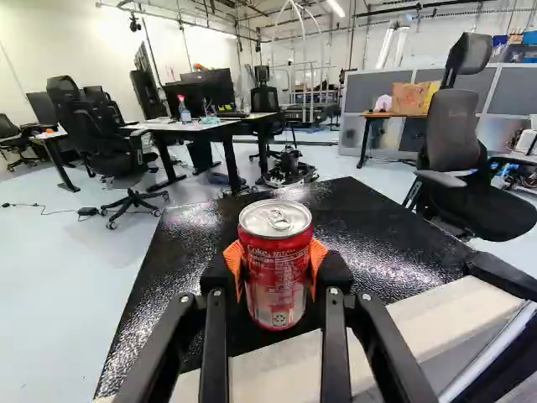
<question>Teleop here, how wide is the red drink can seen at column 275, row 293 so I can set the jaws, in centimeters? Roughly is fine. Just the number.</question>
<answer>5</answer>
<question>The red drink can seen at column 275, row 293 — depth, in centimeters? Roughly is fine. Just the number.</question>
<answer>16</answer>
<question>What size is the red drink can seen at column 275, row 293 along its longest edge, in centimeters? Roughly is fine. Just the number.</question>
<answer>11</answer>
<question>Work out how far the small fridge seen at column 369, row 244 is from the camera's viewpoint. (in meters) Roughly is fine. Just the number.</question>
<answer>0.30</answer>
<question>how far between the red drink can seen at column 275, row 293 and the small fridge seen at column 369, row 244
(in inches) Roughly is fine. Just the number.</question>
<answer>8</answer>
